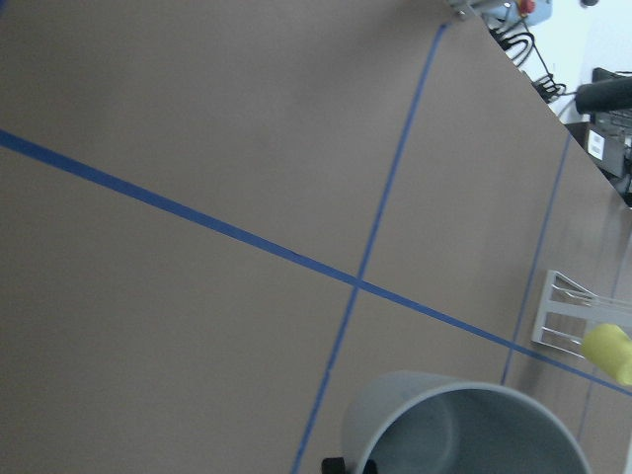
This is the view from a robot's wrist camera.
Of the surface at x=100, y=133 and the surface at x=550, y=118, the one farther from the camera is the surface at x=550, y=118.
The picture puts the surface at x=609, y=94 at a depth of 39.6 in.
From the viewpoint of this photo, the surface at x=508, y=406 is 8.0 in away.
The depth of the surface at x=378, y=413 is 7.2 in.
